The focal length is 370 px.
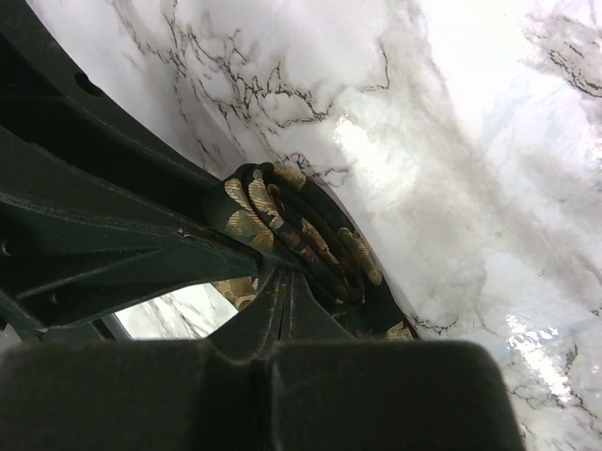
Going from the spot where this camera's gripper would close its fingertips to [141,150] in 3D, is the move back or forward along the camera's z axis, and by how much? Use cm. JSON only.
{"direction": "back", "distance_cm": 2.0}

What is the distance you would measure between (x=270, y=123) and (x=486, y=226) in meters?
0.099

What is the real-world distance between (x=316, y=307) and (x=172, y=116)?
0.454ft

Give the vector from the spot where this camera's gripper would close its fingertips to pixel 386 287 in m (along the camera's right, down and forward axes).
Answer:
(0.042, 0.006, 0.011)

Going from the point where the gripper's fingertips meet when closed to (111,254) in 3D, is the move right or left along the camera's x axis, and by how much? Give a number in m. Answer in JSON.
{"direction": "left", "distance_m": 0.059}

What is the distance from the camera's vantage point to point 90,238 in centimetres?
11.6

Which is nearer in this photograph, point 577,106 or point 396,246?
point 577,106

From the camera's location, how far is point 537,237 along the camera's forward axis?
129 mm

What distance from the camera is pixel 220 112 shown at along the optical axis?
0.174m

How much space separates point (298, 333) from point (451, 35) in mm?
109

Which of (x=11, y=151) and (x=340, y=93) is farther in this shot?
(x=340, y=93)

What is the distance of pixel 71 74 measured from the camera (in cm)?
11.8

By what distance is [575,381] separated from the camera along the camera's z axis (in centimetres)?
13.8

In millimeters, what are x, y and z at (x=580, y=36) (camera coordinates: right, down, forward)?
(82, -56, 107)

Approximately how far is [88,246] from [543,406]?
180 millimetres

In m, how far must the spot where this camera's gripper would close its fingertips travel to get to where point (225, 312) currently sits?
0.084

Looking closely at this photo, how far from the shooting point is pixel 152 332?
0.259 meters

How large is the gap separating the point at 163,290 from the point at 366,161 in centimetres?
9.5

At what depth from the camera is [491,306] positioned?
0.471 ft

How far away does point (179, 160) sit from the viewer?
13.9cm

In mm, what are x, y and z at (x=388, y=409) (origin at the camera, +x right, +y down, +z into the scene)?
(7, 15, 30)

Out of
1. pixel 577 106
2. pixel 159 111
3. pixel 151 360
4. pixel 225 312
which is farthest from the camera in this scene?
pixel 225 312

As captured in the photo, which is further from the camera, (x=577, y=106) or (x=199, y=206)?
(x=199, y=206)

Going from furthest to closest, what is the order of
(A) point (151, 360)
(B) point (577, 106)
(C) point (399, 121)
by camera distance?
(C) point (399, 121), (B) point (577, 106), (A) point (151, 360)

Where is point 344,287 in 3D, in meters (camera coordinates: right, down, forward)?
(0.016, 0.023, 0.144)

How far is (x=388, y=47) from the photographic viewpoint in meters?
0.132
